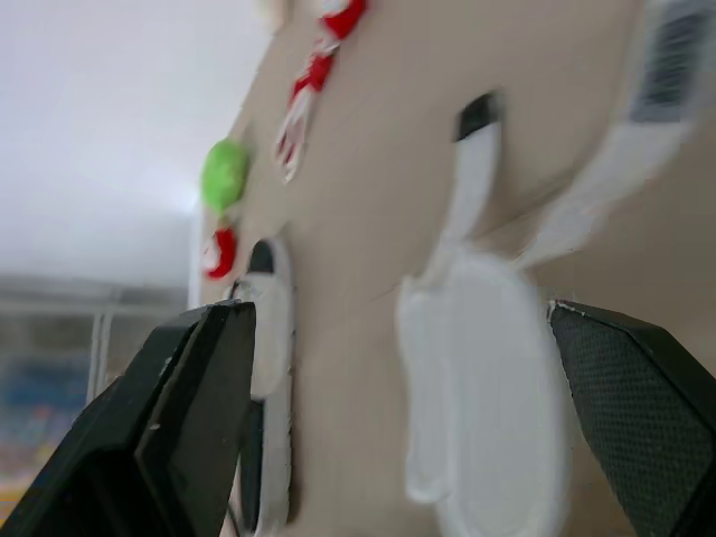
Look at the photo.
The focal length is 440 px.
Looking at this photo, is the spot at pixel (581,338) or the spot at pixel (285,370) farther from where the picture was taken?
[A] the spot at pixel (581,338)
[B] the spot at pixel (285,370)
B
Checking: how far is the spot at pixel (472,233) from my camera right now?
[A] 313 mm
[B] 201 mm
B
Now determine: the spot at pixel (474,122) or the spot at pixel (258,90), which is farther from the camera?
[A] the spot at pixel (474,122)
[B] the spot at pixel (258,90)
B
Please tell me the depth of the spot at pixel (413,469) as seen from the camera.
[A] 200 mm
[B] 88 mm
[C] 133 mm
A
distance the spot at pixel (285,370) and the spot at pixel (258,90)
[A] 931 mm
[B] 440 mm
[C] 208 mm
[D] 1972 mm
B
